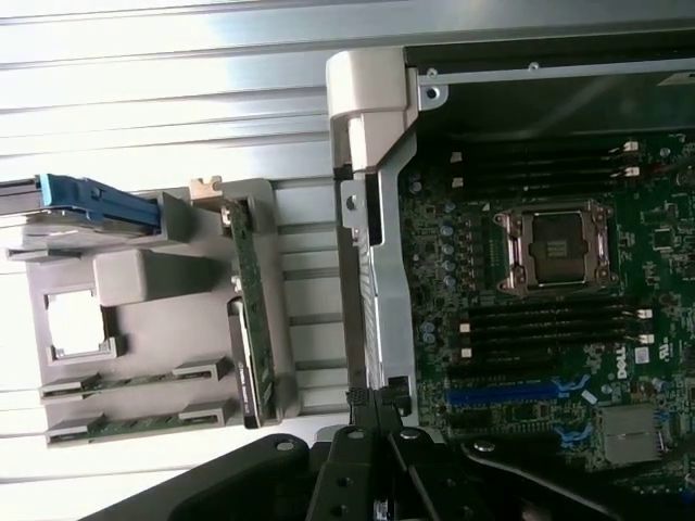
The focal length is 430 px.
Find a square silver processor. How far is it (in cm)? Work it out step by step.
Position in the image: (556, 241)
Edges: (507, 252), (607, 245)
Size in pixels = sqrt((607 - 507)^2 + (252 - 245)^2) = 100 px
Physical size ≈ 8.4 cm
Distance from the camera = focal length * physical size / size in pixels = 430 * 8.4 / 100 = 36.1 cm
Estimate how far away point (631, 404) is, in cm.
35.6
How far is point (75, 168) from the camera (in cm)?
37.1
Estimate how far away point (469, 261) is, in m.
0.354
